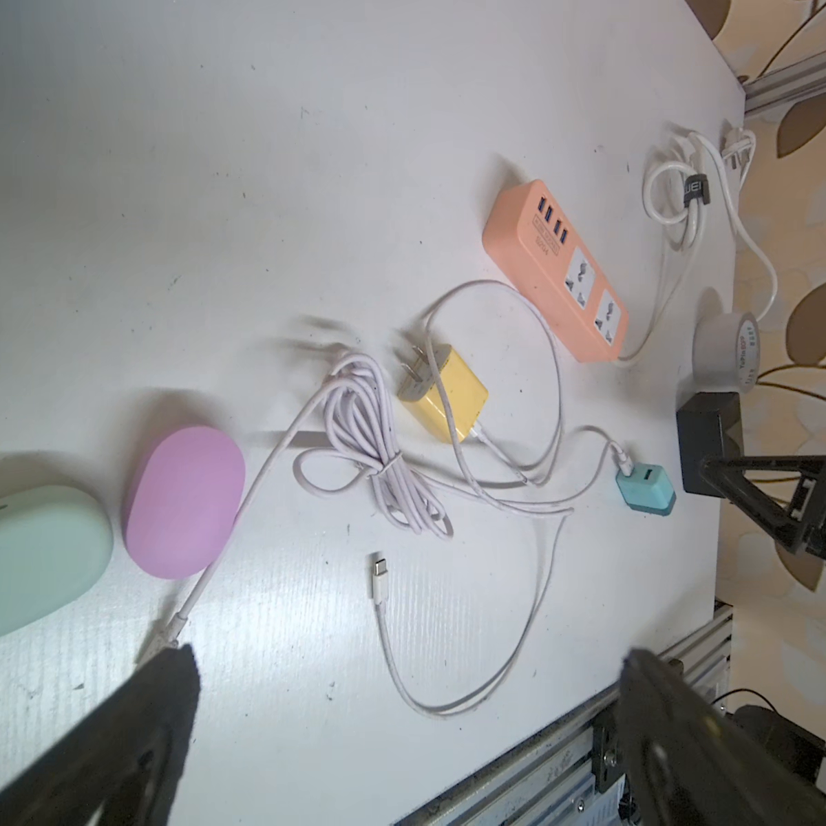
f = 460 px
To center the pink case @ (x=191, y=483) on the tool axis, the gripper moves 0.09 meters left and 0.02 meters down.
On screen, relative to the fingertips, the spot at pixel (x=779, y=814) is lower.
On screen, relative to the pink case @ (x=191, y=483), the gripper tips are lower.
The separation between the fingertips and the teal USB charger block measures 0.42 meters.
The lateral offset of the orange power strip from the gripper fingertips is 0.09 meters right.
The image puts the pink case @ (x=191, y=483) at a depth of 0.19 meters.
